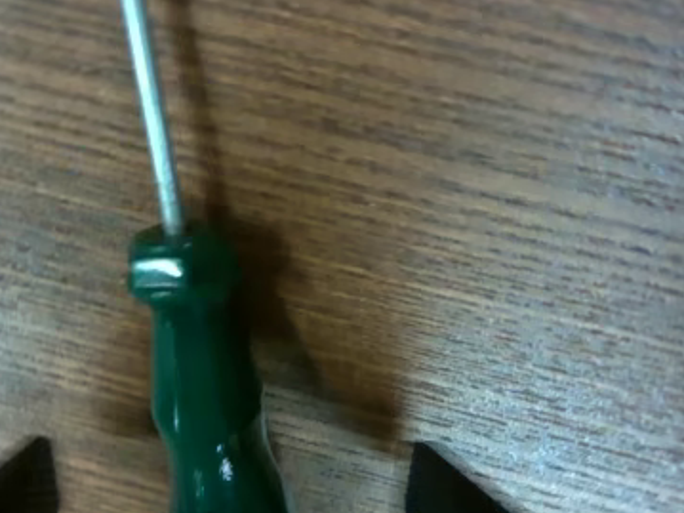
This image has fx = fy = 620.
depth to the spot at pixel column 113, row 107: 0.080 m
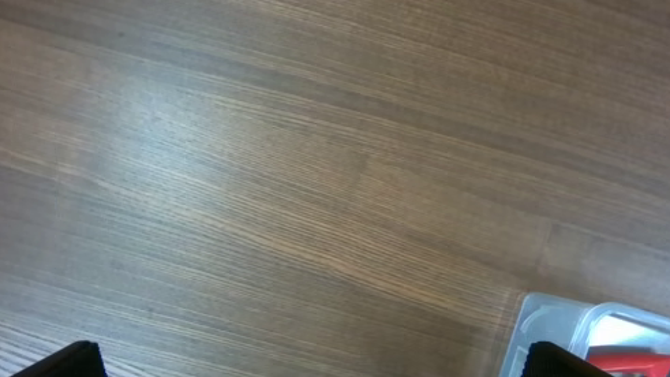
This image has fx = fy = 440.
depth to the spot at pixel column 288, row 246: 0.353 m
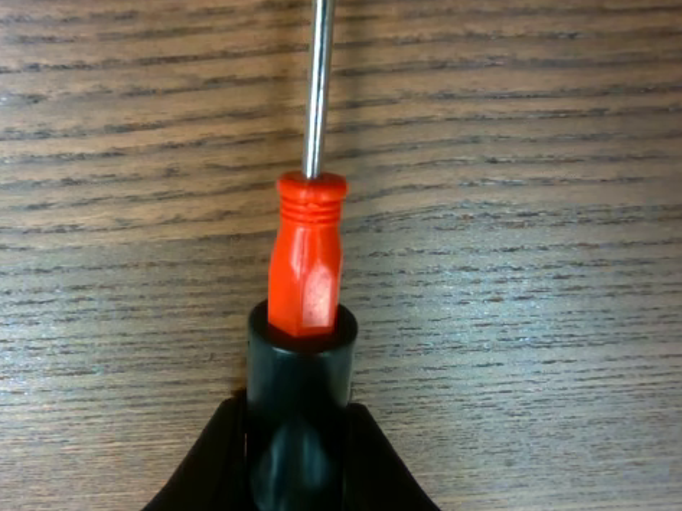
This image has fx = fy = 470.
depth to the spot at pixel column 126, row 363: 0.087 m
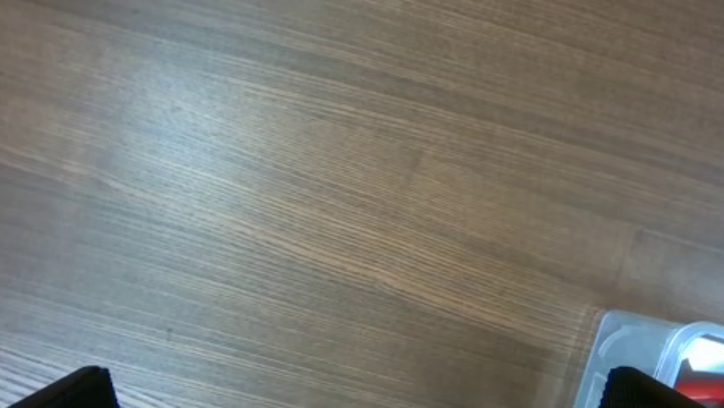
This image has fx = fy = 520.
depth to the spot at pixel column 113, row 299: 0.350 m
